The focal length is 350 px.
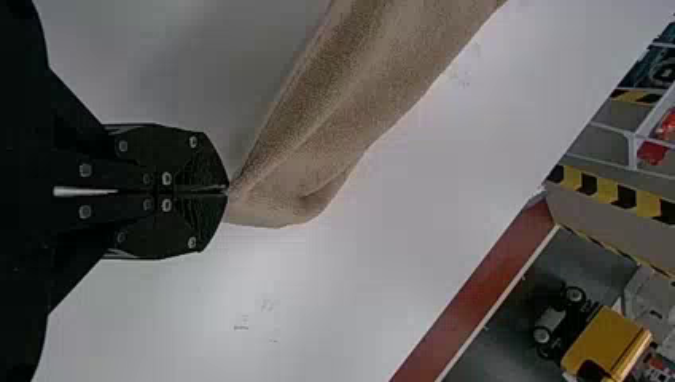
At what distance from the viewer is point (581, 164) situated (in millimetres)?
2044

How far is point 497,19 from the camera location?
367 mm

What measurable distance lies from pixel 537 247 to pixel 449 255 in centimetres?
269.8

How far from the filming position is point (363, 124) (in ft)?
0.97

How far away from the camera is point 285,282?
348 mm

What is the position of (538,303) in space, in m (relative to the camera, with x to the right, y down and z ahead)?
(1.903, 1.104, 3.328)

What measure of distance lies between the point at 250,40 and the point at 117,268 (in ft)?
0.63

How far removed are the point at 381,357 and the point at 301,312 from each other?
197 millimetres

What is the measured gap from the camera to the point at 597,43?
497 millimetres

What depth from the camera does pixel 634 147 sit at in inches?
66.39

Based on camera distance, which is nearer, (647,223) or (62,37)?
(62,37)

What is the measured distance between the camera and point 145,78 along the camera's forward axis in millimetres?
218

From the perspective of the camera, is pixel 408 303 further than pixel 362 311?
Yes

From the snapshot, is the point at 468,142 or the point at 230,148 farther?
the point at 468,142

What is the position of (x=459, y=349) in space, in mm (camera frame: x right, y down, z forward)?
(913, 1252, 2690)

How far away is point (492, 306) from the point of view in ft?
8.93

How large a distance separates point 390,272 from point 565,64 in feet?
1.23
